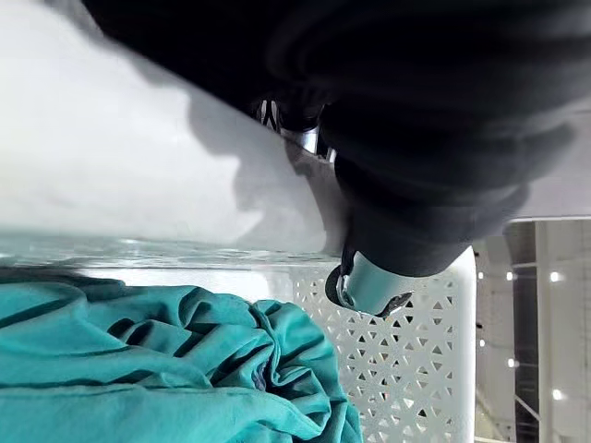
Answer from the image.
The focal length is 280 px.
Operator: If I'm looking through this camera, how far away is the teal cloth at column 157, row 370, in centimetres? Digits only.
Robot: 10.4
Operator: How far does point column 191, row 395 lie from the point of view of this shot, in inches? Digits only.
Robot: 4.1
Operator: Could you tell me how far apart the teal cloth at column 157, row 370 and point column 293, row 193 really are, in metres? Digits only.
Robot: 0.085
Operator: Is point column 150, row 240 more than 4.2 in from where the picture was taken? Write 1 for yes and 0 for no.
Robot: 0
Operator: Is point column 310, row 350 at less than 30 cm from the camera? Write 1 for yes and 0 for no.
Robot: 1
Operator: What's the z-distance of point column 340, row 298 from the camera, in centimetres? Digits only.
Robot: 11.5
